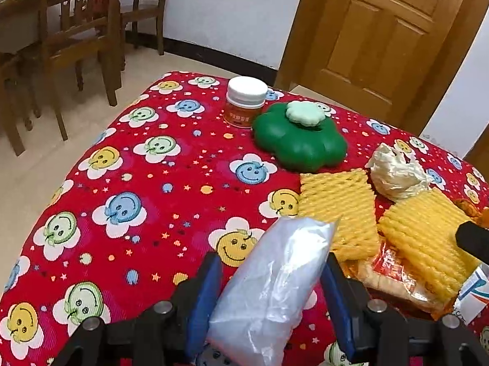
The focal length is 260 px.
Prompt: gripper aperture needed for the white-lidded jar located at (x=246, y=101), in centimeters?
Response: 3.9 cm

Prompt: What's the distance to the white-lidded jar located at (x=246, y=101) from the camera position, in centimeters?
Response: 23.3 cm

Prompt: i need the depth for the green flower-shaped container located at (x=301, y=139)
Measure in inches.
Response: 8.9 in

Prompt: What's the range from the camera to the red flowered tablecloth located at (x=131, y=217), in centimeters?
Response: 15.5 cm

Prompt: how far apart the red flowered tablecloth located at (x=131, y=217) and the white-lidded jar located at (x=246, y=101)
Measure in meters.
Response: 0.148 m

